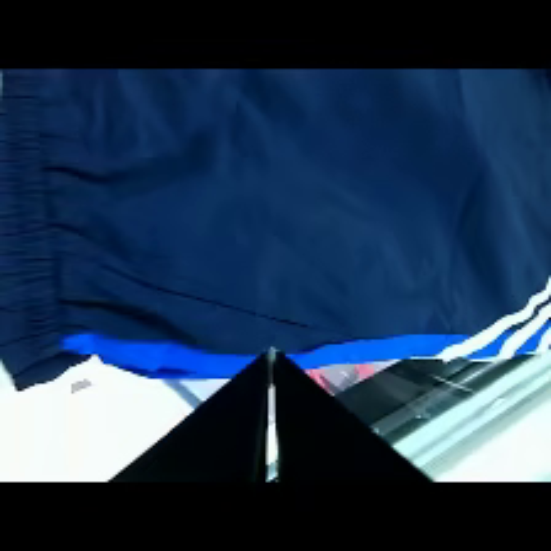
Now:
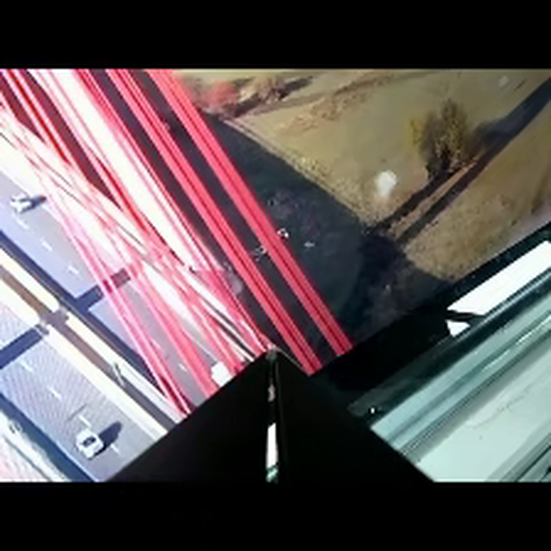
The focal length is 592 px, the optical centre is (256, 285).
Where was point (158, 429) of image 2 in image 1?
hidden
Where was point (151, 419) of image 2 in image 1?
hidden
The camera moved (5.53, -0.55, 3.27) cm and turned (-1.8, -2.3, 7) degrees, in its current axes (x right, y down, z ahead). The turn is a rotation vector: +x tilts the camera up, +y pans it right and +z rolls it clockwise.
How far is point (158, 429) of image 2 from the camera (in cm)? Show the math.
Match in image 1: hidden, so can't triangulate
Estimated depth ≈ 33.3 cm
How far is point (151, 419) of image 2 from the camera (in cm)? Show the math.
Match in image 1: hidden, so can't triangulate
Estimated depth ≈ 33.0 cm
